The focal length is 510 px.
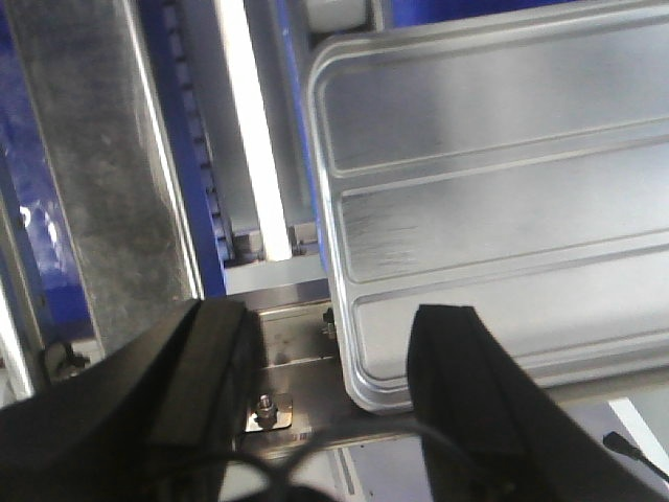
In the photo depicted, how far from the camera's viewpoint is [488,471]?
0.070 metres

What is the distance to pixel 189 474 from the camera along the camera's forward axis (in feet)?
0.252

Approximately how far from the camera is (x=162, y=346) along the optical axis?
9.2cm

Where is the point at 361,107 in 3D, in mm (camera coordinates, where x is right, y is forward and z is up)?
(13, 171, 40)

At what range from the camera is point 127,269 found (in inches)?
7.69

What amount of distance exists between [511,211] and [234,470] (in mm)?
137

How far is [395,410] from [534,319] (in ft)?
0.203

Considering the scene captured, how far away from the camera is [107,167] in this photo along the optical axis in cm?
18.5

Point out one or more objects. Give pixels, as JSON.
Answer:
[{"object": "small screw", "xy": [269, 410]}]

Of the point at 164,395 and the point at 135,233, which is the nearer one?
the point at 164,395

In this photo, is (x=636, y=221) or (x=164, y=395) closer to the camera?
(x=164, y=395)

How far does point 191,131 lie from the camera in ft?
0.671

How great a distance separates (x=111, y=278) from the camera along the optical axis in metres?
0.196

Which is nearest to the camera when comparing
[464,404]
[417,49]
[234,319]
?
[464,404]

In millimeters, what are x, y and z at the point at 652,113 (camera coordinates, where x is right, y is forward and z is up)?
(115, 182, 40)

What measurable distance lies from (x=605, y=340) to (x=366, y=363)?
0.297 ft

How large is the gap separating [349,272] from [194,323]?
90mm

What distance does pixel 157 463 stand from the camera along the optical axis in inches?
2.93
